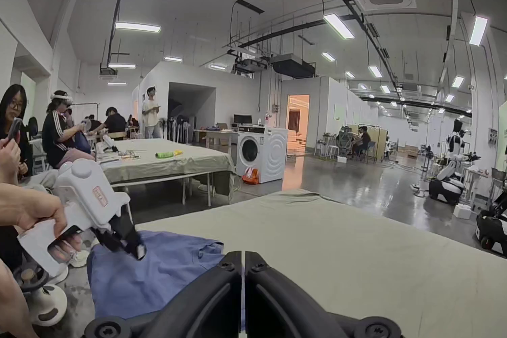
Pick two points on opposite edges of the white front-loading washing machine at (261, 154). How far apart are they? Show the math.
Real span: about 79.3 cm
Edge pixels: (237, 153), (286, 156)
Span in the image = sqrt((286 - 237)^2 + (156 - 153)^2) = 49 px
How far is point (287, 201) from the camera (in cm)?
101.5
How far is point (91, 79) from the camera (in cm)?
673.6
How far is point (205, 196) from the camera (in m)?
2.22
